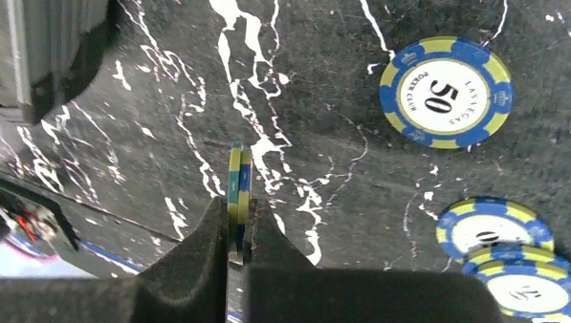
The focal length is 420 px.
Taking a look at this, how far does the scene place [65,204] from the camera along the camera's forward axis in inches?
13.82

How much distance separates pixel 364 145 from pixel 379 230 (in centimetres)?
4.8

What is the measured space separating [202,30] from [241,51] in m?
0.018

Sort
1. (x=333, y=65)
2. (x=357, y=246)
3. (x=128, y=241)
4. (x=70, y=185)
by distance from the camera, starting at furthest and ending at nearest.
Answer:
(x=128, y=241)
(x=70, y=185)
(x=357, y=246)
(x=333, y=65)

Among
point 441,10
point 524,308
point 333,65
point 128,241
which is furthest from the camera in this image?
point 128,241

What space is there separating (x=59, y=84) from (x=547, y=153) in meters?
0.180

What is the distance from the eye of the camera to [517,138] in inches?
5.34

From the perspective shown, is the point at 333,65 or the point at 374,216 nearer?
the point at 333,65

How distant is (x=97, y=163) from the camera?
27.2cm

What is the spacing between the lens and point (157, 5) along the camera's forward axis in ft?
0.537

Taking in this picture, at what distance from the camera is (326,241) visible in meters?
0.215

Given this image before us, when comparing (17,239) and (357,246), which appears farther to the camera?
(17,239)

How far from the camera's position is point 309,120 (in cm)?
16.9

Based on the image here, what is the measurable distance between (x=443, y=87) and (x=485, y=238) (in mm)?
67

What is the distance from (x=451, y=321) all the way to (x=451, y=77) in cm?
11.1

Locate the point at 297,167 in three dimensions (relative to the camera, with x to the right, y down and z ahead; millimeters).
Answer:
(5, 3, 189)

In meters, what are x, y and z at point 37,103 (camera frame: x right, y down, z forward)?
(-0.099, -0.023, 0.159)

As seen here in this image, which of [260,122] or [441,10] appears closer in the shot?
[441,10]

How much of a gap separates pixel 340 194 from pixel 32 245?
1.453 ft

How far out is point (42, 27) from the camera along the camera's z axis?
5.23 inches

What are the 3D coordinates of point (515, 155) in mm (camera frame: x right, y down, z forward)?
(75, -2, 140)

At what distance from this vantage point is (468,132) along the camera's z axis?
0.455ft

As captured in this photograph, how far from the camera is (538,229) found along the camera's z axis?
15.1 centimetres
